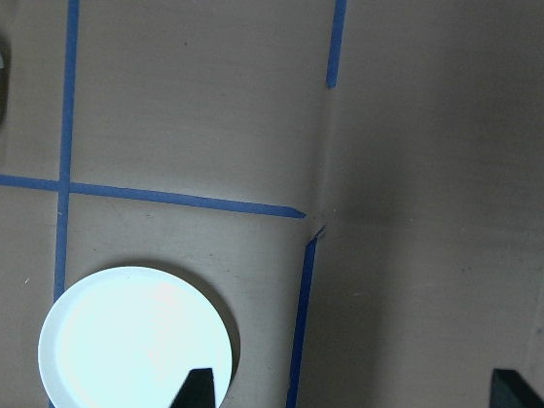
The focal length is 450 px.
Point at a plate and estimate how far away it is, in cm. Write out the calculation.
Location: (124, 336)
Endpoints: (41, 375), (221, 320)
Apparent span = sqrt((221 - 41)^2 + (375 - 320)^2) = 188 px
True span ≈ 18.2 cm
Distance from the camera = focal length * true span / apparent span = 450 * 18.2 / 188 = 43.6 cm
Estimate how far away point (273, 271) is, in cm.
43.8
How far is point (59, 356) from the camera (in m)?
0.438
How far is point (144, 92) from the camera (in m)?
0.414
